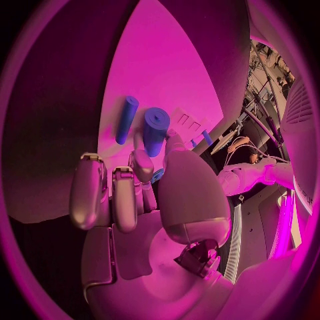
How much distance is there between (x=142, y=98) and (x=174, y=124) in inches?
2.85

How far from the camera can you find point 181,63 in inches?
3.12

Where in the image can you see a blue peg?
[155, 131]

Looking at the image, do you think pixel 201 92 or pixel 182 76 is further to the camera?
pixel 201 92

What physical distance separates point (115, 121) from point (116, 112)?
10mm

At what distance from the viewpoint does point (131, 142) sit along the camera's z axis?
142 millimetres

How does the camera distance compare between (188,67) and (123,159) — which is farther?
(123,159)

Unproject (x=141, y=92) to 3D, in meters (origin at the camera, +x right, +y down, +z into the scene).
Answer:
(-0.018, -0.060, 0.087)

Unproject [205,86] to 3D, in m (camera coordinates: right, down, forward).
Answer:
(0.085, -0.103, 0.125)

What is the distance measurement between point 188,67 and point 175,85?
27 mm

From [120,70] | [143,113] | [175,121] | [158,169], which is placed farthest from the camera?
[158,169]

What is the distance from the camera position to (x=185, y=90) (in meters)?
0.113

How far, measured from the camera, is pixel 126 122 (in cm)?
8.9

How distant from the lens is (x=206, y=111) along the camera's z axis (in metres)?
0.192

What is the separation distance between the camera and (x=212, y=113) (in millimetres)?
220

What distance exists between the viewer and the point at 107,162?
14.4cm

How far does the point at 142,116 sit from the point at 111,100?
0.046 metres

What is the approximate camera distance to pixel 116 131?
108mm
